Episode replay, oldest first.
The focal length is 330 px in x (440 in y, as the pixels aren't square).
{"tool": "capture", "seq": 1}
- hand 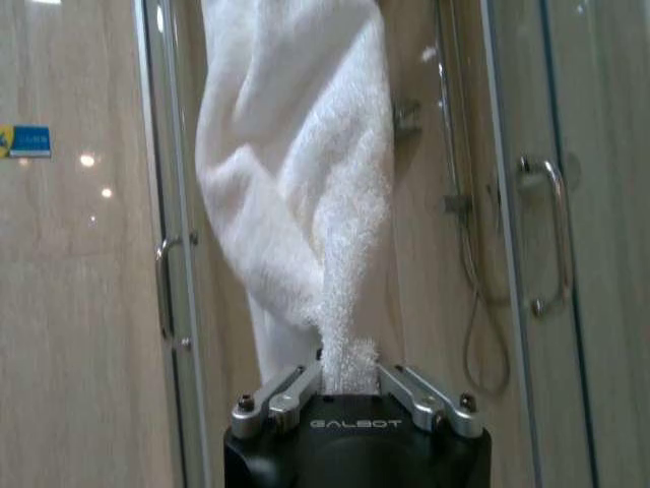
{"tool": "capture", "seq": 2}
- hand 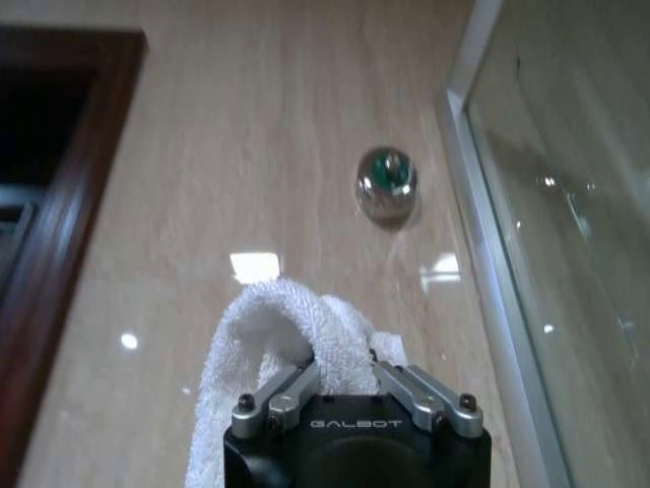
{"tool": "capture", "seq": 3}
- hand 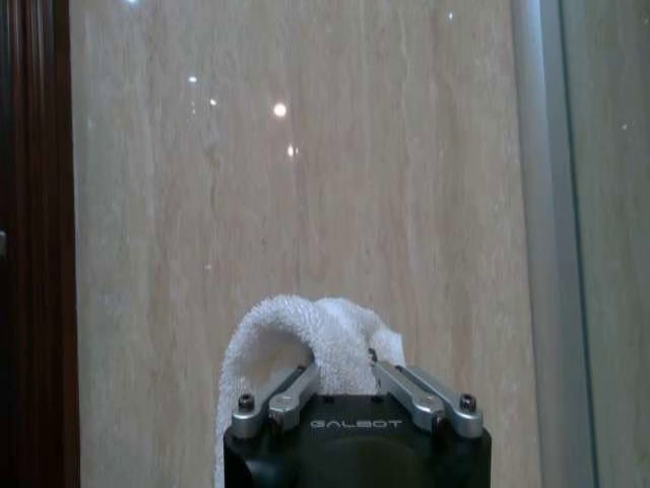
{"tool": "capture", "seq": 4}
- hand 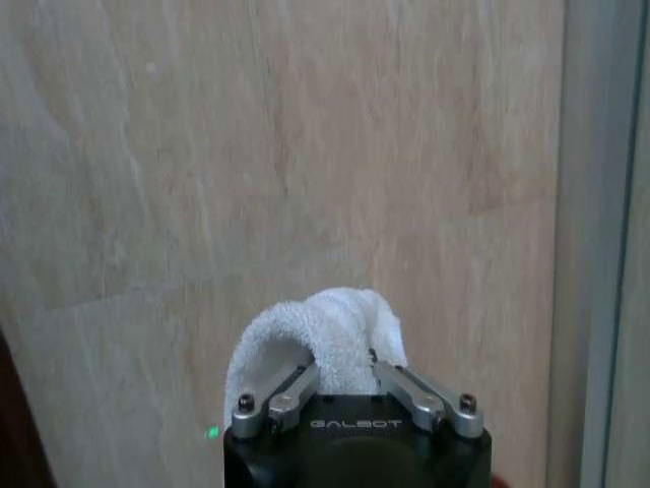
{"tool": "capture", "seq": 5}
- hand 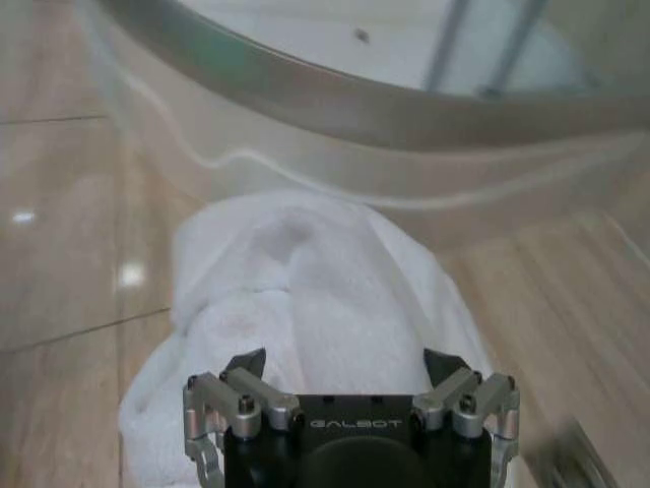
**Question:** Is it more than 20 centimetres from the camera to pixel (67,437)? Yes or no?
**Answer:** Yes

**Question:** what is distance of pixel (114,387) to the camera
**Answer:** Looks like 37.9 centimetres.

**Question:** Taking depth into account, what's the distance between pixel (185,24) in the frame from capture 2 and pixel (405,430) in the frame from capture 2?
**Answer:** Approximately 59.8 centimetres.

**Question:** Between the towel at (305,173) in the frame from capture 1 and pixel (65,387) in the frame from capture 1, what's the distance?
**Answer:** Around 97.6 centimetres, point to point.

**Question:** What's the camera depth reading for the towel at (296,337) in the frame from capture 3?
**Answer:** Maybe 17.4 centimetres.

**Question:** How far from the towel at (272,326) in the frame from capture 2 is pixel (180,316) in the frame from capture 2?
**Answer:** Looks like 21.8 centimetres.

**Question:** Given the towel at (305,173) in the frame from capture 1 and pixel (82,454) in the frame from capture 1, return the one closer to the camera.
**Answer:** The towel at (305,173) in the frame from capture 1, it seems.

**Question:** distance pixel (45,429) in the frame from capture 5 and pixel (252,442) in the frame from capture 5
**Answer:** Approximately 36.5 centimetres.

